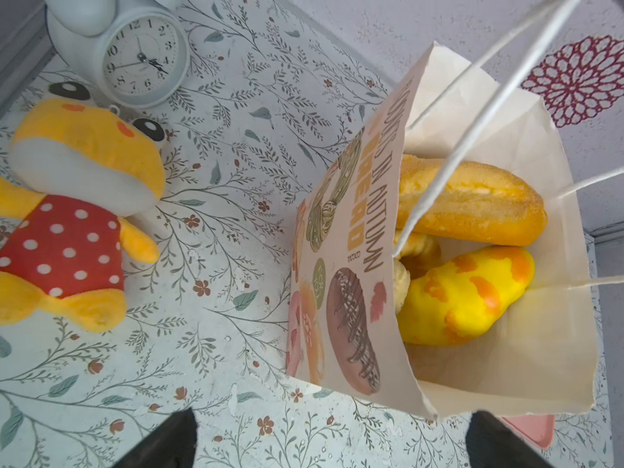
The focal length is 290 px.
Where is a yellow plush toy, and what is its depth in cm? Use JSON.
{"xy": [86, 159], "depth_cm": 24.6}
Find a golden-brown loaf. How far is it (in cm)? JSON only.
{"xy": [488, 208], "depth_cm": 21.2}
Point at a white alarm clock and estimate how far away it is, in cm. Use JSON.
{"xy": [121, 40], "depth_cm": 27.8}
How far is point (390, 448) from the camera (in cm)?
39.6
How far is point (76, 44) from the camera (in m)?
0.258
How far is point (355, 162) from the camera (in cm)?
22.4
